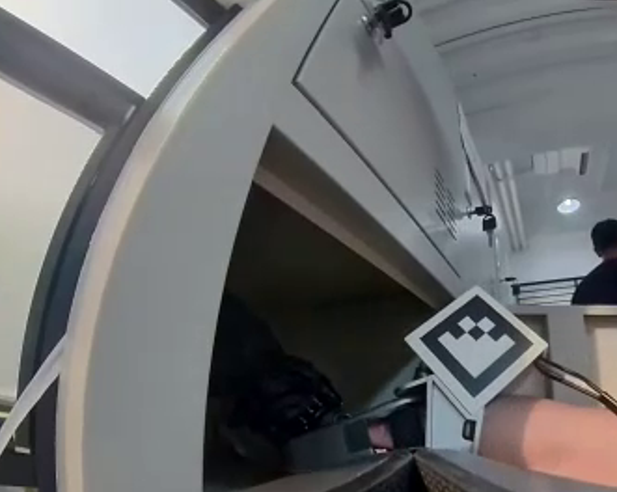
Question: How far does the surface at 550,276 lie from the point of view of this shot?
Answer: Around 4364 mm

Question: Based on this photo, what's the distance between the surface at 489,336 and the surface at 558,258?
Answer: Around 6513 mm

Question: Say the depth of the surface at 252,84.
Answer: Around 120 mm

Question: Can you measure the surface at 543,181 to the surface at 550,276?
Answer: Around 2012 mm

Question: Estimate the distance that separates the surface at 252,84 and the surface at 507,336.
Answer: Around 183 mm

